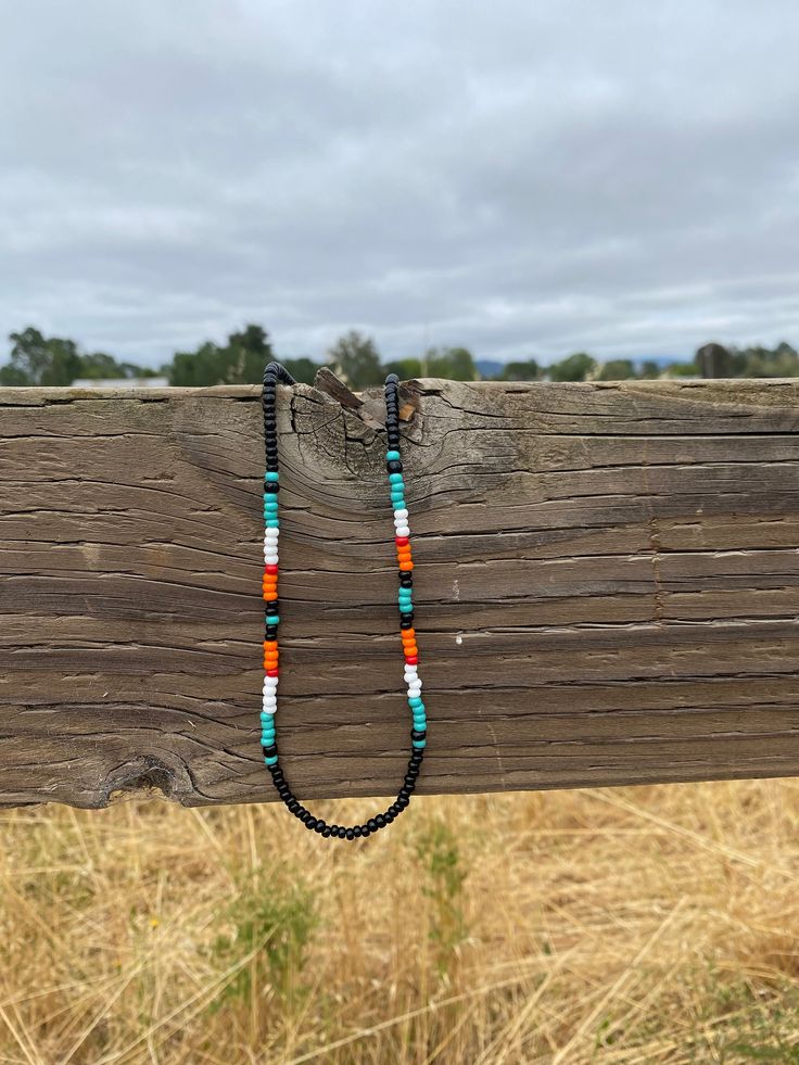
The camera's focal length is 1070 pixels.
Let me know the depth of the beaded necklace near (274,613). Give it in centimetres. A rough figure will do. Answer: 43
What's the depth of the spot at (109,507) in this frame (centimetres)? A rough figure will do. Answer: 42
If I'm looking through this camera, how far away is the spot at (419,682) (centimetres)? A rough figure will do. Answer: 43
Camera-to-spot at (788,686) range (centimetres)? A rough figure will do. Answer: 44
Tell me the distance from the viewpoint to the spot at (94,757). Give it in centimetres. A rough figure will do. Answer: 44
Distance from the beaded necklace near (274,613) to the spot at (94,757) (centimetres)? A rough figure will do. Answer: 9
